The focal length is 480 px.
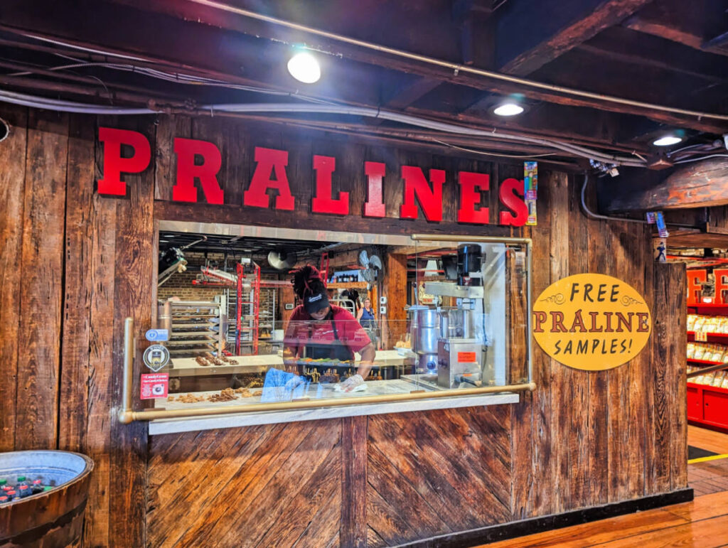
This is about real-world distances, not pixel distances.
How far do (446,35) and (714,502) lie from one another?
437 cm

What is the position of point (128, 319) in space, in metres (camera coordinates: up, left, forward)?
(-0.23, 1.19, 2.44)

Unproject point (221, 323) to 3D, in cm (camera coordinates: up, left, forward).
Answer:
(-33, 96, 328)

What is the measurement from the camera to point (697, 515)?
3.77 m

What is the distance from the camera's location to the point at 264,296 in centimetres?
1430

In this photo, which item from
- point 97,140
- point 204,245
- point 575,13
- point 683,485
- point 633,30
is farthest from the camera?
point 204,245

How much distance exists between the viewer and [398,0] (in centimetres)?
187

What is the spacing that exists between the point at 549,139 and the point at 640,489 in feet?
9.50

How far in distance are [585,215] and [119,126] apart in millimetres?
3267

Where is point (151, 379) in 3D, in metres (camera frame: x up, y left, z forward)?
(-0.56, 1.12, 2.55)

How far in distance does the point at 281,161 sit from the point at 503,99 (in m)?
1.30

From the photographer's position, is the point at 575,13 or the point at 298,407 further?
the point at 298,407

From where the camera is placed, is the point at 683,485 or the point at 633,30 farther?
the point at 683,485

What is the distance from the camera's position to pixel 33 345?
2.40 meters

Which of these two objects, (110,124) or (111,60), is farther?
(110,124)

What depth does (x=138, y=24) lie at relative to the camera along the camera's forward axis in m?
2.02

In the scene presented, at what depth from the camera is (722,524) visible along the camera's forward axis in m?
3.63

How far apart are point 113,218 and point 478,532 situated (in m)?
3.03

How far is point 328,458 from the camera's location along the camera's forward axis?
2.97m

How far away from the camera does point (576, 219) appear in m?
3.74

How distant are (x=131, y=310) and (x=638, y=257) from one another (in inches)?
147

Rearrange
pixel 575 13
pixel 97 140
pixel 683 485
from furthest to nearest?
pixel 683 485 > pixel 97 140 > pixel 575 13

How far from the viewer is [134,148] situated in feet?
8.54
